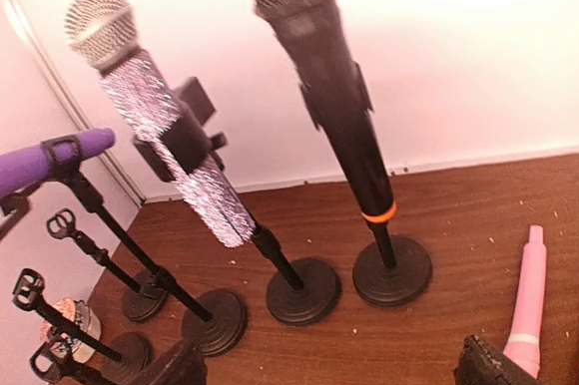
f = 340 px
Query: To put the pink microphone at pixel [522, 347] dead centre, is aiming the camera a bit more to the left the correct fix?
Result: no
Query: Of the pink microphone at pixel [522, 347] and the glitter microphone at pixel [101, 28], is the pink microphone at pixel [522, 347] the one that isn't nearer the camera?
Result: yes
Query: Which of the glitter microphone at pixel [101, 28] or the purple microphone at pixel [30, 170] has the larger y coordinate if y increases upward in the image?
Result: the glitter microphone
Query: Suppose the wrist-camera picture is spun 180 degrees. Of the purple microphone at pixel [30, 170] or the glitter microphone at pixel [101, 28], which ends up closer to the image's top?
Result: the purple microphone
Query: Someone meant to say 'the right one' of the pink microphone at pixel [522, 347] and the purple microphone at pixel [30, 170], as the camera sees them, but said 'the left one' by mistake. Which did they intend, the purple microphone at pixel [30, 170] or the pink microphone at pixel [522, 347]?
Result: the pink microphone
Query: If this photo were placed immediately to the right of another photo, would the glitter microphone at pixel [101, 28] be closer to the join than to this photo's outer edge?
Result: yes
